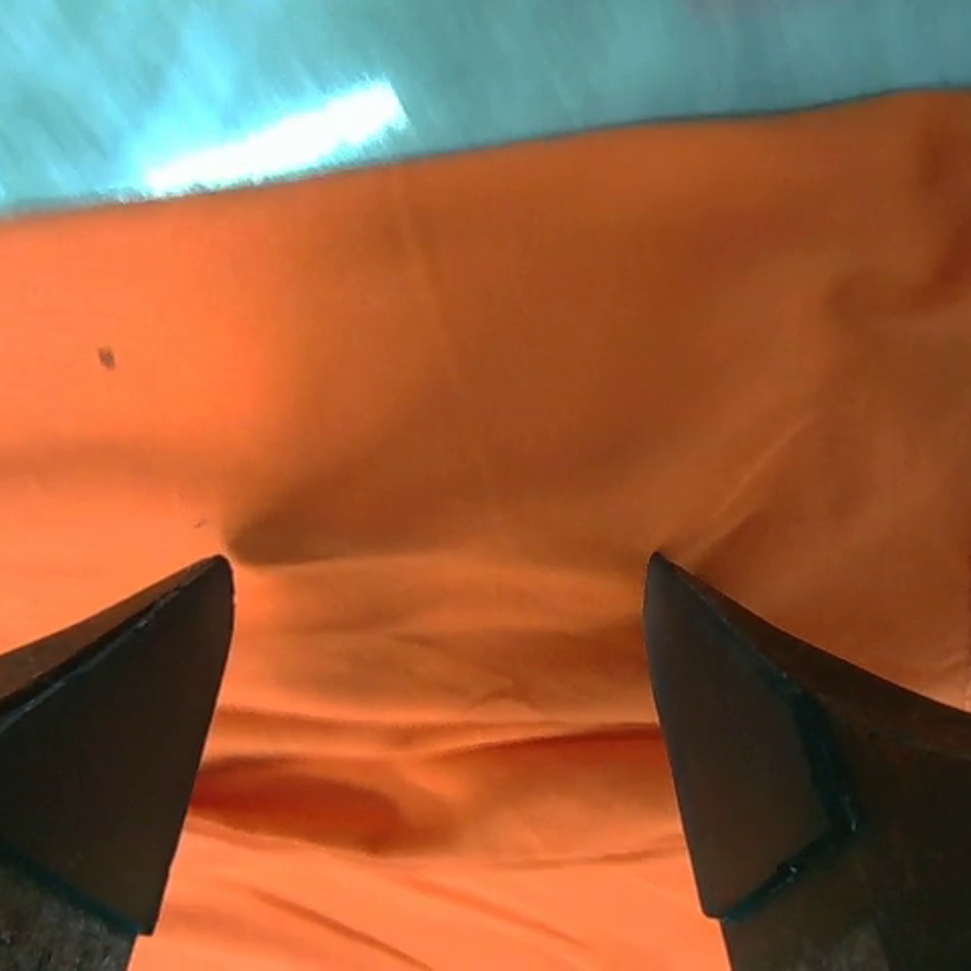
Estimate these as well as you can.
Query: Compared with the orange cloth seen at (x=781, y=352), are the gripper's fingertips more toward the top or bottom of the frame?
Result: The gripper's fingertips are nearer the bottom of the frame than the orange cloth seen at (x=781, y=352).
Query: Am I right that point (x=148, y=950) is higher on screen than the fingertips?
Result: No.
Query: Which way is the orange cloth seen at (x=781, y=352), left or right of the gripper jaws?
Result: Confirmed: right.
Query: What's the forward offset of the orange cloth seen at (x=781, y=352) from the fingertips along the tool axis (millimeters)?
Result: 12 mm along the approach axis.
